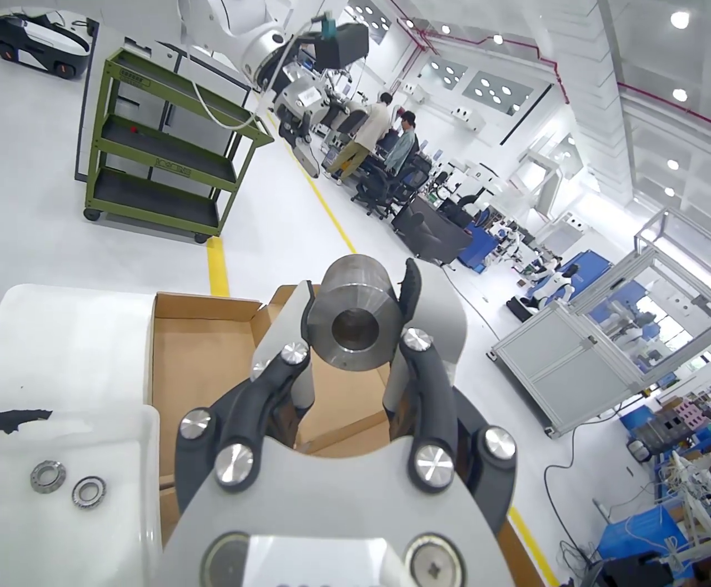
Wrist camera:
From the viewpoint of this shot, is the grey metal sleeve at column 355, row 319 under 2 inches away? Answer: No
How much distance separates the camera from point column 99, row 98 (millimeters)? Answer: 937 millimeters
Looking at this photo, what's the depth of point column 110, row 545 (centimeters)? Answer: 28.0 centimeters
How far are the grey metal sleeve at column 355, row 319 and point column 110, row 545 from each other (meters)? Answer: 0.455 meters
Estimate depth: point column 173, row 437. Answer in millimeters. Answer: 395 millimeters
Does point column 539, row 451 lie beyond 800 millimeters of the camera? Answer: Yes
